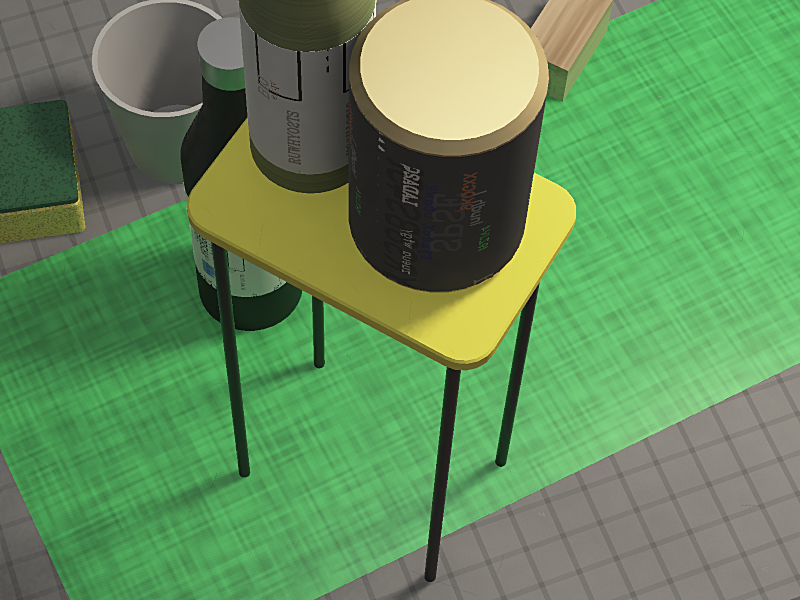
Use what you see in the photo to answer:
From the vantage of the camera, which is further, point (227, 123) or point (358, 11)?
point (227, 123)

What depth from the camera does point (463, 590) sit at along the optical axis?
3.277 feet

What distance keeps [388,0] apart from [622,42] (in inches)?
5.86

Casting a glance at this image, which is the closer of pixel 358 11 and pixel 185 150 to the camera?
pixel 358 11

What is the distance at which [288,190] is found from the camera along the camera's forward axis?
2.612 feet

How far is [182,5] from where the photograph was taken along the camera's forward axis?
42.20 inches

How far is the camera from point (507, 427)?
989 mm

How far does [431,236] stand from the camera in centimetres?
73.1

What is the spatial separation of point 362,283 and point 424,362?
29.2 centimetres

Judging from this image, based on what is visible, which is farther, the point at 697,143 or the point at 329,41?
the point at 697,143

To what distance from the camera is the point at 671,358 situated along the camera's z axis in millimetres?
1069

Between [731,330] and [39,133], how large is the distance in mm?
412

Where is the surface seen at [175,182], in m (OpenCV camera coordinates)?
(-0.132, -0.069, 1.114)

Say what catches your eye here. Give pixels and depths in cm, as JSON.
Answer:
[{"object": "can", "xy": [443, 140], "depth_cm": 67.9}, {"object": "block", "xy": [570, 39], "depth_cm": 113.5}]

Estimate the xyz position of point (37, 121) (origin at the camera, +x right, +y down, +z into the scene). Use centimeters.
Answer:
(-20.9, -10.3, 108.9)

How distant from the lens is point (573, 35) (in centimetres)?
113.6

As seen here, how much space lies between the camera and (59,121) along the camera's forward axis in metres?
1.089

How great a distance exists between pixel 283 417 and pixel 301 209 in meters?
0.274
